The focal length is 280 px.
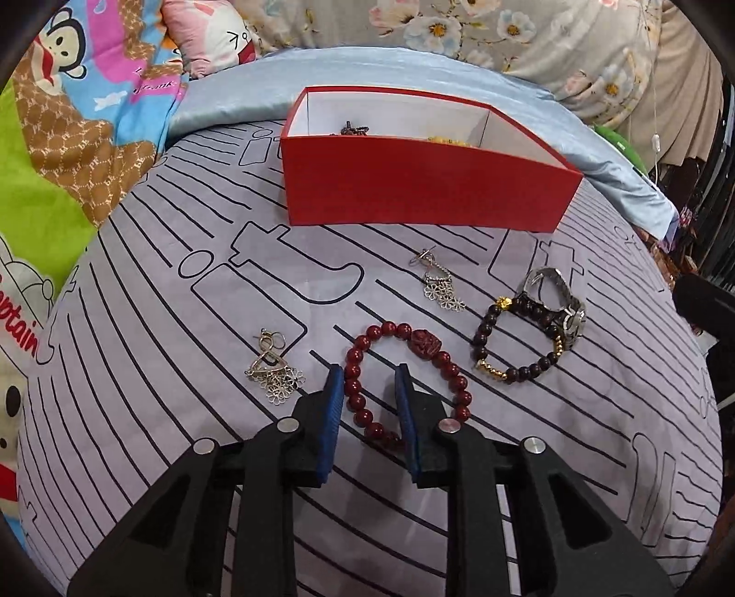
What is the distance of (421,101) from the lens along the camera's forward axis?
266 millimetres

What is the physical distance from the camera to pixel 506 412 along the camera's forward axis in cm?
12.2

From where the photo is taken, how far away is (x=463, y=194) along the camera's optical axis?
178mm

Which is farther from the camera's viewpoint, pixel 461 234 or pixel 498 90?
pixel 498 90

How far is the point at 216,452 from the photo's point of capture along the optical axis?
0.205ft

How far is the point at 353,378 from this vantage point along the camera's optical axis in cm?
12.6

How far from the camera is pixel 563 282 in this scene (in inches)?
6.70

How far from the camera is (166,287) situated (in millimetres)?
146

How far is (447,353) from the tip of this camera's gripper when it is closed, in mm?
41

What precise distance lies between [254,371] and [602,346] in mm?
223

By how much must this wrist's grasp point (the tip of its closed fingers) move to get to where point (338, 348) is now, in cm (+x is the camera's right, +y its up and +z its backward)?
(-1.4, 1.0, -0.7)

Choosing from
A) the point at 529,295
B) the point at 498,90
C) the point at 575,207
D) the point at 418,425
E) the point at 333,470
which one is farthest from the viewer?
the point at 498,90

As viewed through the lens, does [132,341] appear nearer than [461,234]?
Yes

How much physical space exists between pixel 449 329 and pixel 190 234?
0.188 m

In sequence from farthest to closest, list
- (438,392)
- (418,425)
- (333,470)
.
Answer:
(438,392) → (333,470) → (418,425)

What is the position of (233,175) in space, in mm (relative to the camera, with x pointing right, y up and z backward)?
(-127, 116, -228)

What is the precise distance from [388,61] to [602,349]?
3.081 ft

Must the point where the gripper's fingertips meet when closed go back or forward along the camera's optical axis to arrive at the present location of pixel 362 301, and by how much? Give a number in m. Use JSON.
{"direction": "forward", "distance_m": 0.024}

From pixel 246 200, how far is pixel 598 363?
0.289 meters

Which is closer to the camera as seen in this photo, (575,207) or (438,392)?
(438,392)

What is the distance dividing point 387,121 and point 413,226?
18.1 centimetres

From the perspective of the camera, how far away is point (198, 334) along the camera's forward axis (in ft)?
0.433

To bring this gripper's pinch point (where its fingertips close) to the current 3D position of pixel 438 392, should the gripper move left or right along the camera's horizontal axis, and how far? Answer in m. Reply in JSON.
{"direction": "right", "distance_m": 0.034}

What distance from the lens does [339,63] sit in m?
0.550

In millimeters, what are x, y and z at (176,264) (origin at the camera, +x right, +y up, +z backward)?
(-129, 23, -158)

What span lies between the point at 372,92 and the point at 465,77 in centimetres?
67.7

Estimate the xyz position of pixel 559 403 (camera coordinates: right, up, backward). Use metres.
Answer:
(0.108, -0.059, -0.124)
